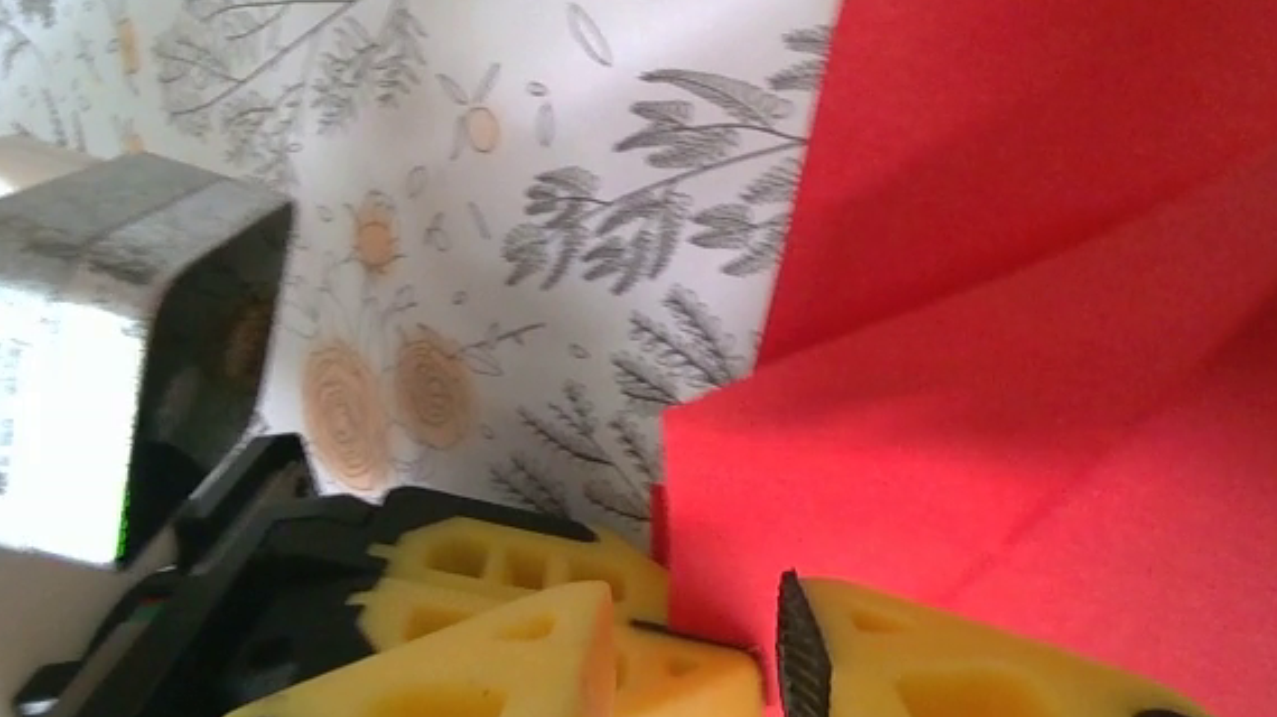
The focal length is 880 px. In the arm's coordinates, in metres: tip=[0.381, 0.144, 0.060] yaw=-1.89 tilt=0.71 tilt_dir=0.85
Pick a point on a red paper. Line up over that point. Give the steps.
Red paper: pixel (1072, 397)
Where the gripper would land: (880, 488)
Gap right in the image ≈ 0.025 m
Gap up in the image ≈ 0.018 m
Image right, in the arm's axes = (cos(yaw), sin(yaw)) = (cos(-1.89), sin(-1.89)) = (-0.314, -0.949)
Image up, in the arm's axes = (-sin(yaw), cos(yaw)) = (0.949, -0.314)
Move = gap right * image right + gap up * image up = 0.025 * (-0.314, -0.949) + 0.018 * (0.949, -0.314) = (0.009, -0.029) m
Goal = tip + move = (0.381, 0.144) + (0.009, -0.029) = (0.390, 0.115) m
Distance to move = sqrt(0.009^2 + (-0.029)^2) = 0.030 m
Lined up before the move (within 0.02 m)? 0.030 >= 0.02, so no
